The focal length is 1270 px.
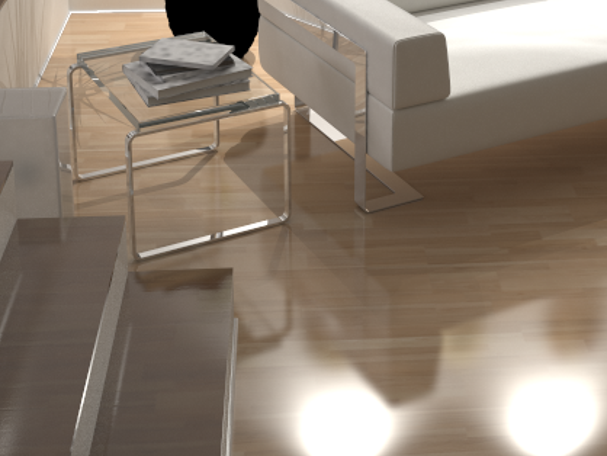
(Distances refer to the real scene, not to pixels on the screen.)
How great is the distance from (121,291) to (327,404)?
54 centimetres

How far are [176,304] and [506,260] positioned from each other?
3.08 feet

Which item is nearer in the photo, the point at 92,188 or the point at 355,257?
the point at 355,257

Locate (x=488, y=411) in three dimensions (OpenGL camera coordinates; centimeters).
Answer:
(41, -40, -296)

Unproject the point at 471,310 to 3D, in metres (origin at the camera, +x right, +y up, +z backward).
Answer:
(0.42, -0.20, -3.31)

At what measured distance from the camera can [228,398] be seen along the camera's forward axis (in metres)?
2.97

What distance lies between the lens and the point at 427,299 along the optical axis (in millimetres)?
3355

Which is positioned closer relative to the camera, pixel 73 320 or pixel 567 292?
pixel 73 320

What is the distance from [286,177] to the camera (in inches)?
144

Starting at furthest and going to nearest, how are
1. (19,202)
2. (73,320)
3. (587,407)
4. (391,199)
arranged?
1. (391,199)
2. (19,202)
3. (587,407)
4. (73,320)

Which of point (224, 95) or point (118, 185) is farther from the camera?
point (118, 185)

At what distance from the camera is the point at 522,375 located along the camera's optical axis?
3069mm

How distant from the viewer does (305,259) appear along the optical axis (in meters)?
3.54

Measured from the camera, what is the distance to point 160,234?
368 centimetres

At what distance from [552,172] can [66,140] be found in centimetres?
150

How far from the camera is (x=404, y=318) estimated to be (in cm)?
328

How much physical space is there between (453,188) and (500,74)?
41cm

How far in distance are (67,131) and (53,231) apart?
1.33ft

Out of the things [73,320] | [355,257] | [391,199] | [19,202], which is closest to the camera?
[73,320]

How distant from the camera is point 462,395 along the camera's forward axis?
3011 millimetres

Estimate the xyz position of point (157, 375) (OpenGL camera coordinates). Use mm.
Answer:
(-301, -295, -2852)

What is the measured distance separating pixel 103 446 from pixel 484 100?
149 centimetres

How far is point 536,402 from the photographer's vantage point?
298 centimetres
